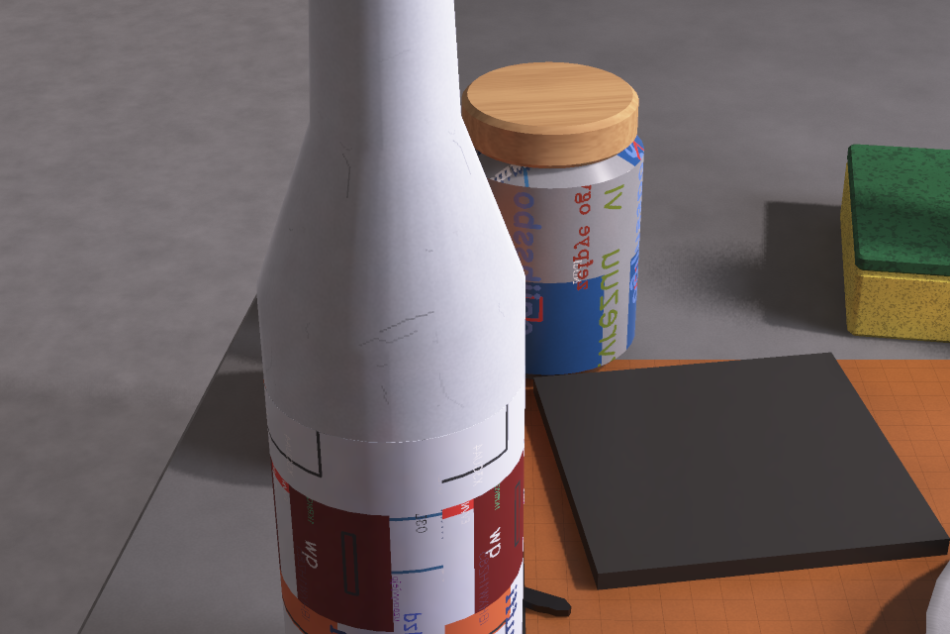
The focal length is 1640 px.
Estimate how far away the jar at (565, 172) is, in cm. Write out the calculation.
Actual span ≈ 10.8 cm
Edge pixels: (539, 62), (612, 360)
Span in pixels = sqrt((612 - 539)^2 + (360 - 62)^2) = 307 px
Depth = focal length * actual span / span in pixels = 1640 * 10.8 / 307 = 57.7 cm
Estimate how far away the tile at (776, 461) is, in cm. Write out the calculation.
Actual span ≈ 10.9 cm
Edge pixels: (563, 484), (892, 450)
Span in pixels = sqrt((892 - 563)^2 + (484 - 450)^2) = 331 px
Depth = focal length * actual span / span in pixels = 1640 * 10.9 / 331 = 54.0 cm
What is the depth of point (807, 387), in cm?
56.5
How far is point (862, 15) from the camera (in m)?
0.91
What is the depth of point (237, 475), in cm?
53.6
